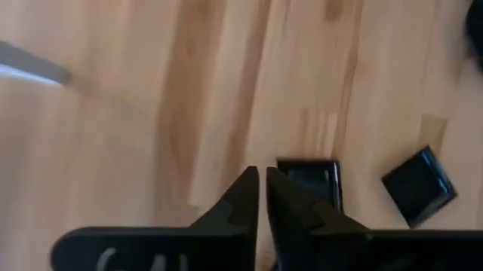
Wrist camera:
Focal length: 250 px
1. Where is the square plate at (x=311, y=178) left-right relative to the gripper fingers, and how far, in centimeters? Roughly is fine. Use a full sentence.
The lateral shift required before the jaws line up with the square plate at (x=311, y=178) is 5 centimeters to the right.
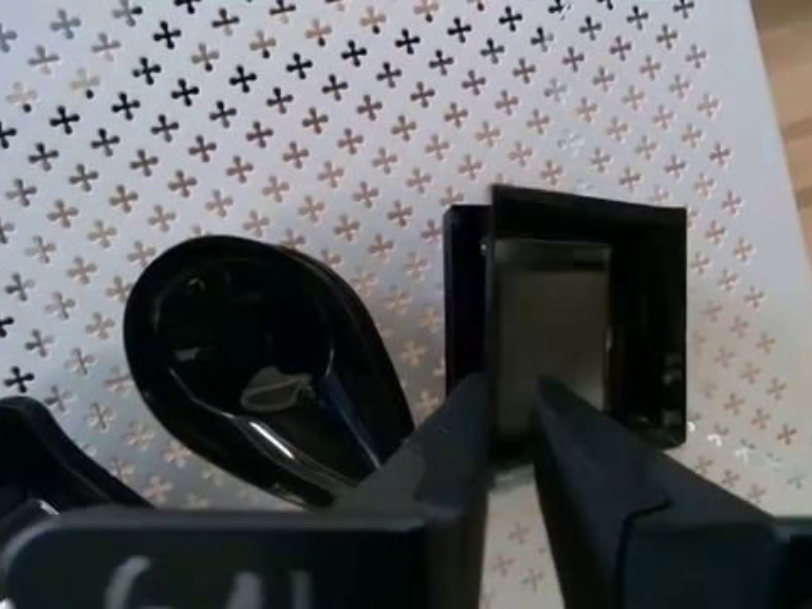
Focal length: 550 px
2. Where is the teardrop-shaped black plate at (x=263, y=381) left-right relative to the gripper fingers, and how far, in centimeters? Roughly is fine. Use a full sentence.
The lateral shift required before the jaws line up with the teardrop-shaped black plate at (x=263, y=381) is 6 centimeters to the left.
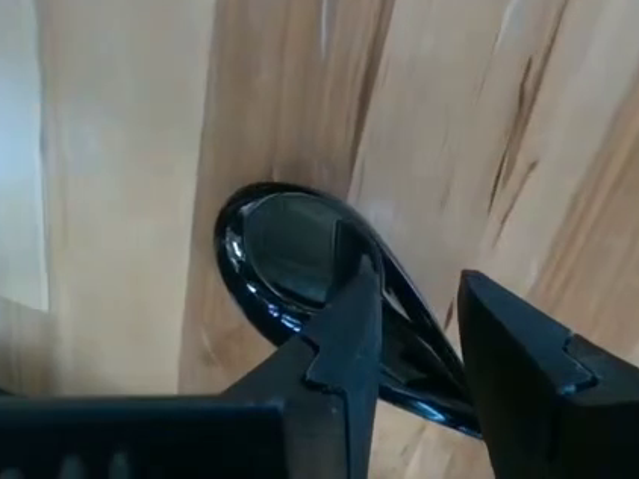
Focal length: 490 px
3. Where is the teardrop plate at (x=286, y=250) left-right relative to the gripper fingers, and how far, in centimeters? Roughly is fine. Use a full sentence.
The lateral shift required before the jaws line up with the teardrop plate at (x=286, y=250) is 4 centimeters to the left.
